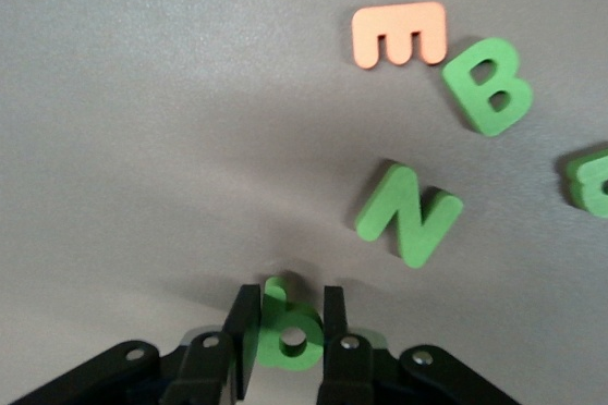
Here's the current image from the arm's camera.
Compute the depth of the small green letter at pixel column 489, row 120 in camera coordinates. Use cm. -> The small green letter at pixel column 489, row 120 sits 15.0 cm from the camera.
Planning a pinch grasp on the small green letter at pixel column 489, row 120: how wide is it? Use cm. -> The real-world width of the small green letter at pixel column 489, row 120 is close to 2.3 cm.
